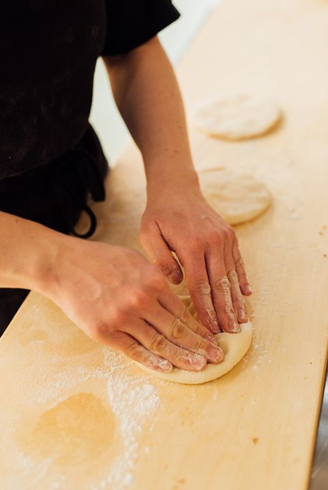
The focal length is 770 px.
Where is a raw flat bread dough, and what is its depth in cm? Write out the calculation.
Position in the image: (211, 371)
Edge pixels: (165, 379), (251, 334)
Size in the image = sqrt((251 - 165)^2 + (379 - 334)^2) = 97 px
True size ≈ 9.0 cm
Distance from the camera = focal length * true size / size in the image = 770 * 9.0 / 97 = 71.4 cm
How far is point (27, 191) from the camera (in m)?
0.805
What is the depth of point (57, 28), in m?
0.741
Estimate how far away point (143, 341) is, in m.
0.698
